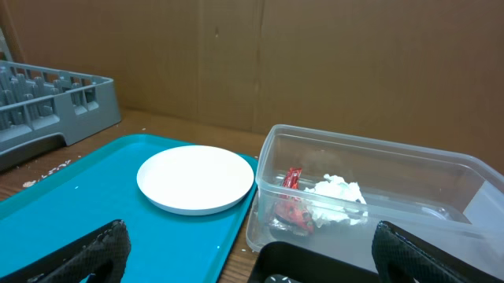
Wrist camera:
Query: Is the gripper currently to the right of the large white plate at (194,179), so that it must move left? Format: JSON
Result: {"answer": true}
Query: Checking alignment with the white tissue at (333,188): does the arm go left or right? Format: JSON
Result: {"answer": "right"}
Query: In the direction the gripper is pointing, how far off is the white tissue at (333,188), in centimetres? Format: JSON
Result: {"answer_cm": 24.6}
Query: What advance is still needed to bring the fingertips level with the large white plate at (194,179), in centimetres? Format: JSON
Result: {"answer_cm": 29.0}
